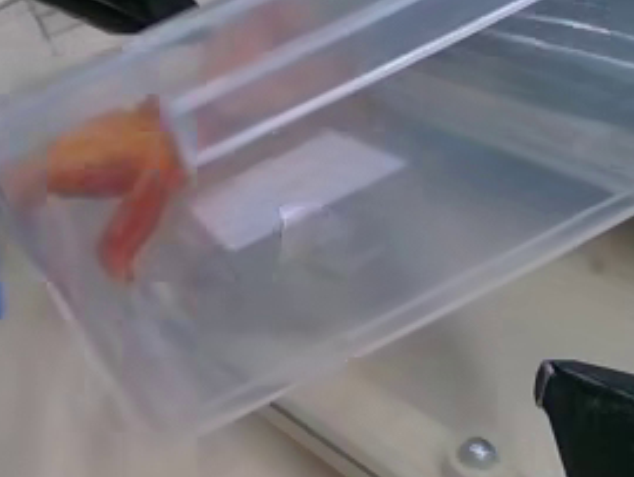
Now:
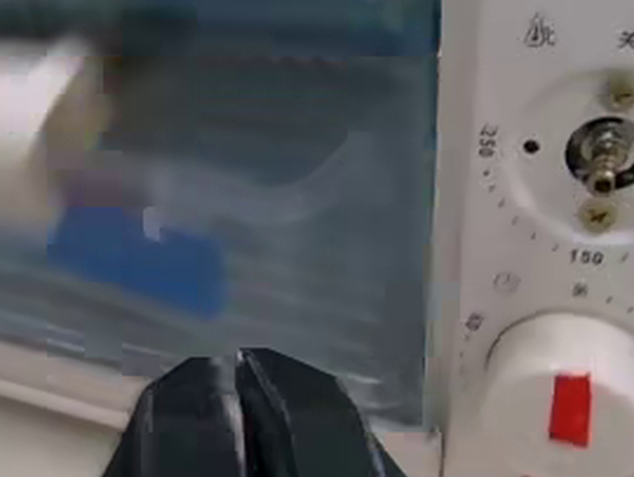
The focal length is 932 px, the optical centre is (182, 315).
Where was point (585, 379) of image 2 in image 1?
out of view
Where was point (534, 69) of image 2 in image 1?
out of view
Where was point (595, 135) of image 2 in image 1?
out of view
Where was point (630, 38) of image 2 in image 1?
out of view
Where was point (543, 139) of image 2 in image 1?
out of view
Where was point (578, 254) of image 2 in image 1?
out of view
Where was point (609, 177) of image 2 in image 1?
out of view
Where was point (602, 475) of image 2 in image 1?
out of view
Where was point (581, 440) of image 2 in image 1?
out of view
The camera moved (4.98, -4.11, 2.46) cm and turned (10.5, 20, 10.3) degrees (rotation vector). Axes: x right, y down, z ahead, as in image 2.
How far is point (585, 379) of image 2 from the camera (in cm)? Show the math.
Same point in image 1: out of view, so can't triangulate
Estimated depth ≈ 18.2 cm
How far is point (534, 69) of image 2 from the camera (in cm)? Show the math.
Same point in image 1: out of view, so can't triangulate
Estimated depth ≈ 16.6 cm
